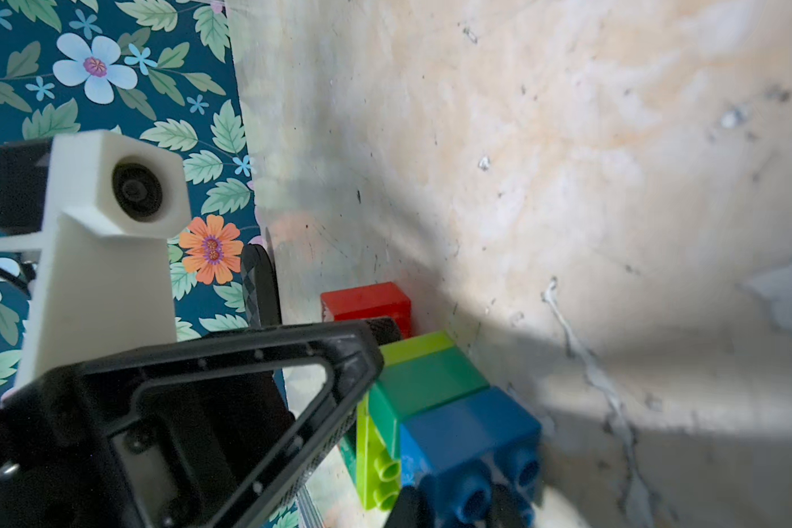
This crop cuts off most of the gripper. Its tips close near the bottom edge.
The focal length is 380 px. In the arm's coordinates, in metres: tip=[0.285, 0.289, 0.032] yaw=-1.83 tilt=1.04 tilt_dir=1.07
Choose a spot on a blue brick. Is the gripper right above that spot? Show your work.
Blue brick: at (464, 434)
Going straight down, the gripper lands at: (520, 469)
Gap right in the image ~ 0.000 m
Gap up in the image ~ 0.016 m
Image right, in the arm's axes = (cos(yaw), sin(yaw)) = (cos(-1.83), sin(-1.83)) = (-0.256, -0.967)
Image up, in the arm's axes = (-sin(yaw), cos(yaw)) = (0.967, -0.256)
Move = gap right * image right + gap up * image up = 0.000 * (-0.256, -0.967) + 0.016 * (0.967, -0.256) = (0.015, -0.004) m
Goal = tip + move = (0.285, 0.289) + (0.015, -0.004) = (0.300, 0.285) m
Length of the move = sqrt(0.015**2 + (-0.004)**2) = 0.016 m
Lined up (within 0.02 m)? 0.016 < 0.02, so yes
